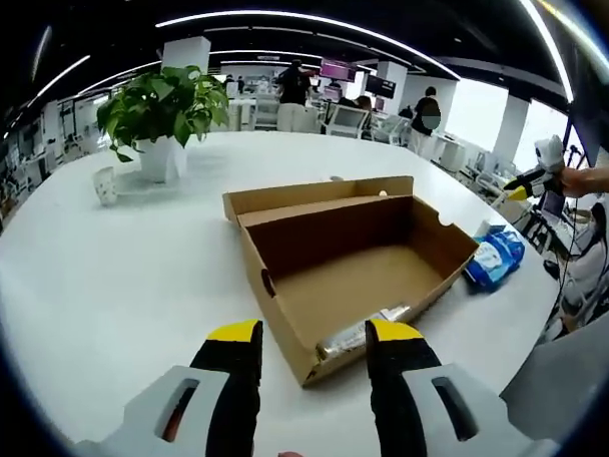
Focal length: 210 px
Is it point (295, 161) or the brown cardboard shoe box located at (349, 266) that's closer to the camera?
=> the brown cardboard shoe box located at (349, 266)
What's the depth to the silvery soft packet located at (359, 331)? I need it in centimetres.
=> 19.3 cm
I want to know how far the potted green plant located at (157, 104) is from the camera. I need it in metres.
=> 0.310 m
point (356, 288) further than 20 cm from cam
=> yes
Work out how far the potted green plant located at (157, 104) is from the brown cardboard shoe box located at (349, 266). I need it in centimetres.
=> 49.5 cm
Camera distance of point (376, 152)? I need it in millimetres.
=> 893 mm
